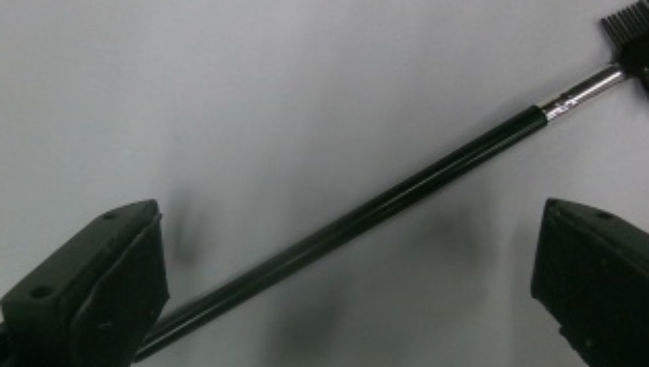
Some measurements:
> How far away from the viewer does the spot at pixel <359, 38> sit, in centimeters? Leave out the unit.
10.8
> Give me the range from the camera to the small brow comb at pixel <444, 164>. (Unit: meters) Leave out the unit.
0.108
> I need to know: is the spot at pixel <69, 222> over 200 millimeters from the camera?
no
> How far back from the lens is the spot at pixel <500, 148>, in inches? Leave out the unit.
4.2
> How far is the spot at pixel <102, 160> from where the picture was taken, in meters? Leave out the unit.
0.106
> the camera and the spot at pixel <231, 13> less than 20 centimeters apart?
yes
